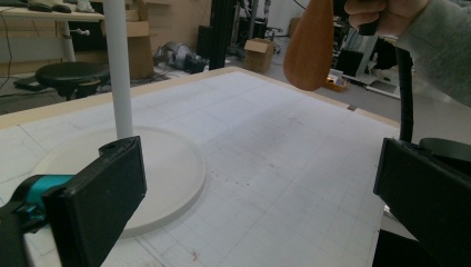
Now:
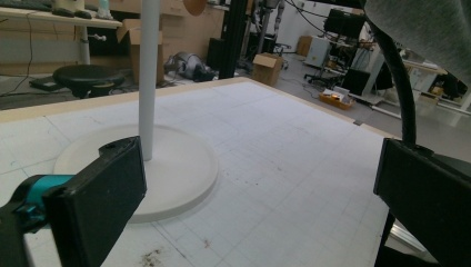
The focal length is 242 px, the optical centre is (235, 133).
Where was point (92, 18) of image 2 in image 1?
[72, 12]
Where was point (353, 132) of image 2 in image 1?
[348, 119]
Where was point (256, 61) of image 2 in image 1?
[247, 47]
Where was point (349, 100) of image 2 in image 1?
[343, 82]
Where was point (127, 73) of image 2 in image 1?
hidden
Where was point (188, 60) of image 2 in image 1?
[177, 50]
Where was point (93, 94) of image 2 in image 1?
[80, 92]
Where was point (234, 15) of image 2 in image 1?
[221, 0]
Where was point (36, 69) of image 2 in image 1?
[18, 69]
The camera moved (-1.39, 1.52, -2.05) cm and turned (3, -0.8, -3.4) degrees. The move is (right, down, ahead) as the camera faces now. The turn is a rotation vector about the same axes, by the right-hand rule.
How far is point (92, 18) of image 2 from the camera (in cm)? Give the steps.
Same point in image 1: (72, 12)
Lens distortion: small
Corrected for the turn = (72, 12) rotated by (-3, 0.8, 3.4) degrees = (88, 19)
Parallax in x = 88 - 92 = -4 px, too small to triangulate
Estimated depth: about 148.7 cm
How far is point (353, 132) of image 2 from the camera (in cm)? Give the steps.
Same point in image 1: (348, 119)
Lens distortion: small
Corrected for the turn = (348, 119) rotated by (-3, 0.8, 3.4) degrees = (352, 138)
Parallax in y = 138 - 132 = 6 px, too small to triangulate
Estimated depth: about 61.9 cm
